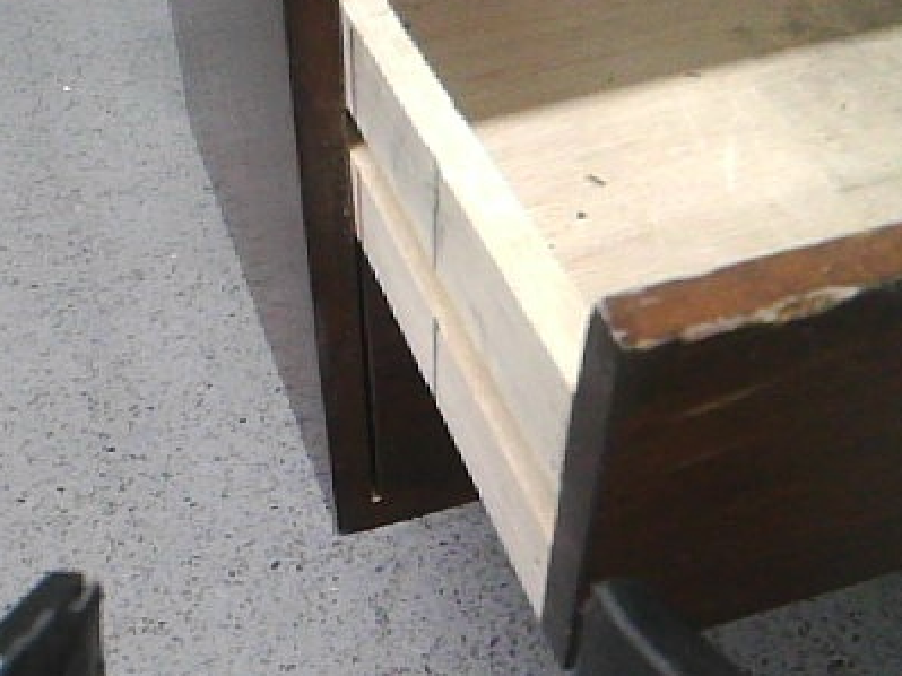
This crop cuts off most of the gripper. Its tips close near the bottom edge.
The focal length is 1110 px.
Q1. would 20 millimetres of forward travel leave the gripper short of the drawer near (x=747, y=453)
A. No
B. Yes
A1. B. Yes

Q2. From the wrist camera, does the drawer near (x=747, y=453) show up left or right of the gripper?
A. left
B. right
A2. B. right

